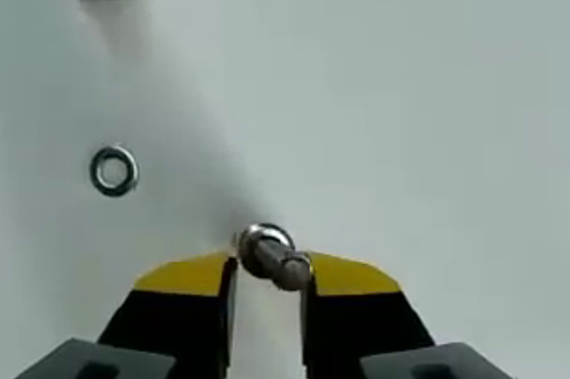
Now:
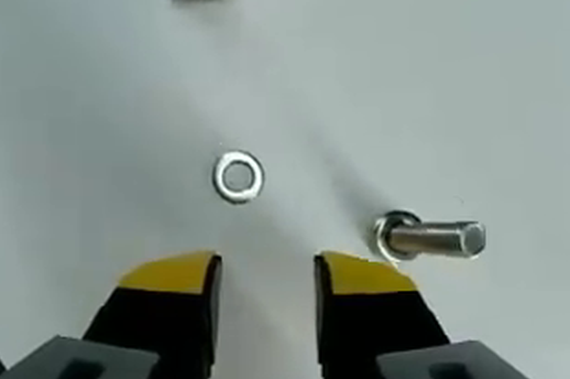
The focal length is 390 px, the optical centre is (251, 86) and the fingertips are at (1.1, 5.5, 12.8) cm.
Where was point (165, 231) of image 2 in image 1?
[54, 225]
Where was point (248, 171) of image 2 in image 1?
[124, 166]
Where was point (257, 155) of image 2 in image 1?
[135, 152]
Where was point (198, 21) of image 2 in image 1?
[101, 17]
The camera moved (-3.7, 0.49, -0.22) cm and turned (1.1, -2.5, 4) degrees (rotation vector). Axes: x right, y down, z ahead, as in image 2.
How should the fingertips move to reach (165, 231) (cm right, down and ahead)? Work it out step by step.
In image 1: (54, 225)
Lens distortion: too large to triangulate
Depth by eye ~ 13.4 cm
Right of the camera ~ -3.2 cm
Down from the camera ~ 5.4 cm
Offset = (right, down, depth) - fingertips = (-3.2, 5.4, 13.4) - (1.1, 5.5, 12.8) = (-4.3, -0.1, 0.6) cm
Between the fingers? maybe
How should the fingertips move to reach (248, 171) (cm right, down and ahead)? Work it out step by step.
In image 1: (124, 166)
Lens distortion: small
Without the rotation = (124, 166) rotated by (-1.1, 2.5, -4) degrees = (148, 181)
Disparity in x = 148 - 248 = -100 px
Pixels from centre = 148 - 251 = -103 px
Depth = (focal length * move right - pixels from centre * move ahead) / disparity = (390 * (-3.7) - (-103) * (-0.22)) / (-100) = (-1443 - 22.66) / (-100) = -1465.66 / (-100) = 14.7 cm
Right of the camera = (x - centre x) * depth / focal length = (248 - 251) * 14.7 / 390 = -0.1 cm
Down from the camera = (y - centre y) * depth / focal length = (171 - 86) * 14.7 / 390 = 3.2 cm
Offset = (right, down, depth) - fingertips = (-0.1, 3.2, 14.7) - (1.1, 5.5, 12.8) = (-1.2, -2.3, 1.9) cm
Between the fingers? no
